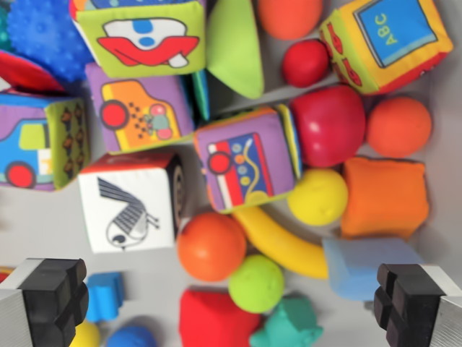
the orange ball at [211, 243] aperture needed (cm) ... 6.7
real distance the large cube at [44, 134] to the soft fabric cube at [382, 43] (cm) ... 28.2
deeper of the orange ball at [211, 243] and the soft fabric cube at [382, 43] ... orange ball
